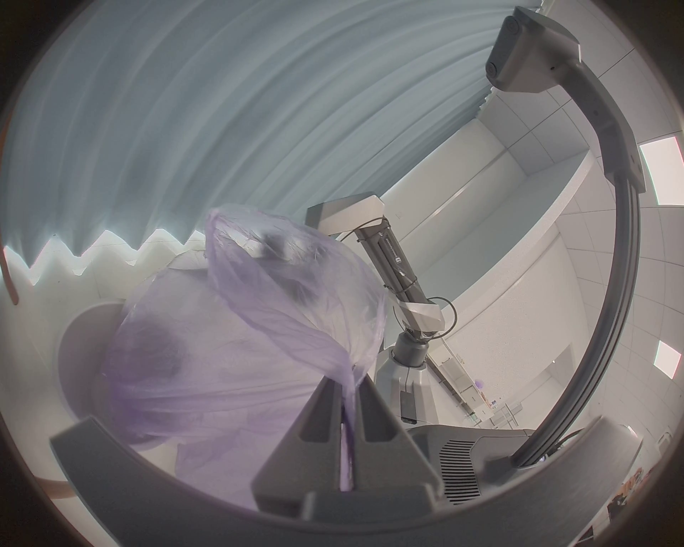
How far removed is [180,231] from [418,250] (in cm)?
219.4

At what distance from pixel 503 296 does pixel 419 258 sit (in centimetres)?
108.4

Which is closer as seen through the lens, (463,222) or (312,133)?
(312,133)

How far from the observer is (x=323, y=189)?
3.563ft

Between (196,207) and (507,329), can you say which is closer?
(196,207)

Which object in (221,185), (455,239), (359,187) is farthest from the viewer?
(455,239)

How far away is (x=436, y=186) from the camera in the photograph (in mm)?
1853

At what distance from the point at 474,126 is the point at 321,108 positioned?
2208 mm

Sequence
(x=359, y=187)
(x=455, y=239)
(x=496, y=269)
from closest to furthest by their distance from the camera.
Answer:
(x=496, y=269) < (x=359, y=187) < (x=455, y=239)

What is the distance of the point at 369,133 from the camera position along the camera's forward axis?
827 millimetres

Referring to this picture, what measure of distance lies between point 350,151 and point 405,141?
0.593 meters

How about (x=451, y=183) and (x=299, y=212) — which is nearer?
(x=299, y=212)

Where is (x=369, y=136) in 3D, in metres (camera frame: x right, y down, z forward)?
(0.148, -0.743, 0.846)

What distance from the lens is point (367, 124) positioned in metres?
0.741

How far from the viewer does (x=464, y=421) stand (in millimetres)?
1598

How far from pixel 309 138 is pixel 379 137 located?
51.3 centimetres

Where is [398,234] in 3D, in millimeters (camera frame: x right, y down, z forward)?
(667, -473, 2106)

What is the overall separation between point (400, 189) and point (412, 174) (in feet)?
0.735

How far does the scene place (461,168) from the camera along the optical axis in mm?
1716

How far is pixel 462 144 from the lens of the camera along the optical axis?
161.5 cm

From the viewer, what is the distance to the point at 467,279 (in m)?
1.163

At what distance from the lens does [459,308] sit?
1.102 m

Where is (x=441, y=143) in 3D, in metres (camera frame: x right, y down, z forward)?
(1.109, -1.464, 1.641)
